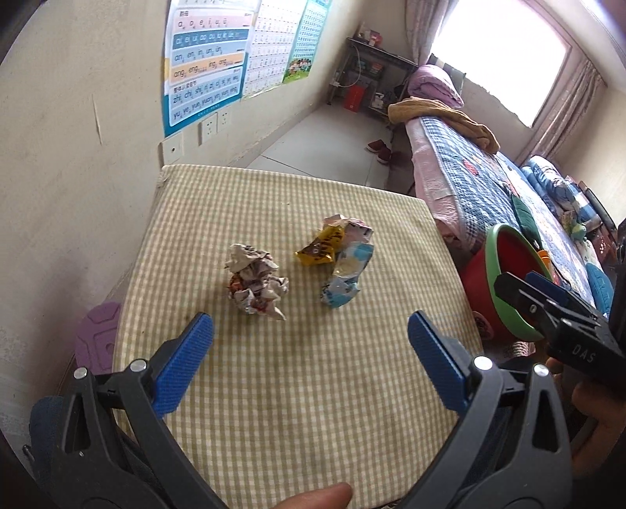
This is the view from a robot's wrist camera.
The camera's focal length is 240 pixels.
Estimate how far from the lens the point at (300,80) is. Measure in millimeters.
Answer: 1231 mm
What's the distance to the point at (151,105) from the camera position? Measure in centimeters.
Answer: 41 cm
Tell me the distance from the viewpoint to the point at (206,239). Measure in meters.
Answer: 0.31 m
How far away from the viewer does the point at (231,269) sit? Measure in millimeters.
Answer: 244 mm
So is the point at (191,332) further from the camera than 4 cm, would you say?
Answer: yes
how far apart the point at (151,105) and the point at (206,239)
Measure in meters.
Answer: 0.42 m
